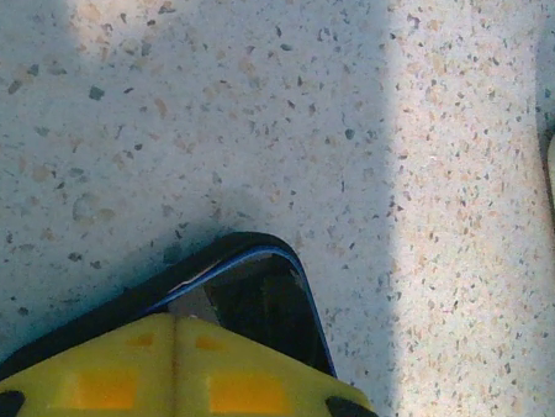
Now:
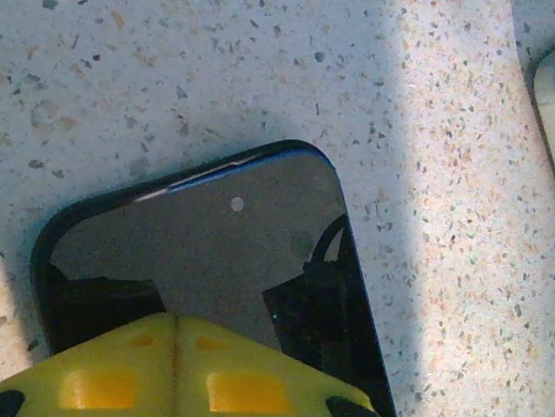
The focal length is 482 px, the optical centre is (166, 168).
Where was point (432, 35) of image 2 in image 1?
[458, 105]
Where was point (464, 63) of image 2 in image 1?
[484, 132]
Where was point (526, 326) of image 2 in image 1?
[513, 382]
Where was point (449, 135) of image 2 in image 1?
[463, 204]
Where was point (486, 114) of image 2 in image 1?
[499, 181]
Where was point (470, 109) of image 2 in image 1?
[485, 177]
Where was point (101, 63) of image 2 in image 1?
[143, 152]
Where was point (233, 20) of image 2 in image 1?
[271, 101]
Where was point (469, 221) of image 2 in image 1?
[472, 286]
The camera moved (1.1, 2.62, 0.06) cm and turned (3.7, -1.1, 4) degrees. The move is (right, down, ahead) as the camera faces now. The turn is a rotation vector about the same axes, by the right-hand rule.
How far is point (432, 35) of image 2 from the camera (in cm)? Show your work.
Same point in image 1: (458, 105)
Lens distortion: small
With the camera's turn undone = (458, 105) rotated by (-3.7, 1.1, -4) degrees = (464, 115)
Shift in y = 115 - 35 = 80 px
Pixels from centre = 115 - 168 = -53 px
Depth = (focal length * move down - pixels from centre * move ahead) / shift = (482 * 2.62 - (-53) * 0.06) / 80 = (1262.84 - (-3.18)) / 80 = 1266.02 / 80 = 15.8 cm
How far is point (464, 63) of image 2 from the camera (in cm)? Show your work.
Same point in image 1: (484, 132)
Lens distortion: small
With the camera's turn undone = (484, 132) rotated by (-3.7, 1.1, -4) degrees = (494, 140)
Shift in y = 140 - 63 = 77 px
Pixels from centre = 140 - 168 = -28 px
Depth = (focal length * move down - pixels from centre * move ahead) / shift = (482 * 2.62 - (-28) * 0.06) / 77 = (1262.84 - (-1.68)) / 77 = 1264.52 / 77 = 16.4 cm
